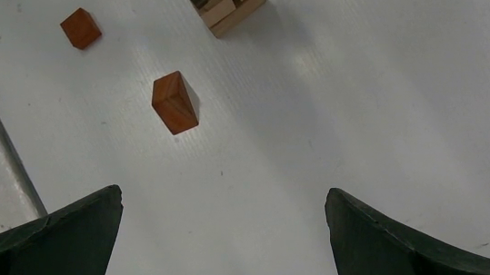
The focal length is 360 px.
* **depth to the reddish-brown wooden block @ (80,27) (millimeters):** 364
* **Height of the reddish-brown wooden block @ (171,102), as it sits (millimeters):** 29
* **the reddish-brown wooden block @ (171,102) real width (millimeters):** 33
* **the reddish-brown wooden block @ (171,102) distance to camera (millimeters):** 334
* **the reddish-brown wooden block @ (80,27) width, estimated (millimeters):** 31
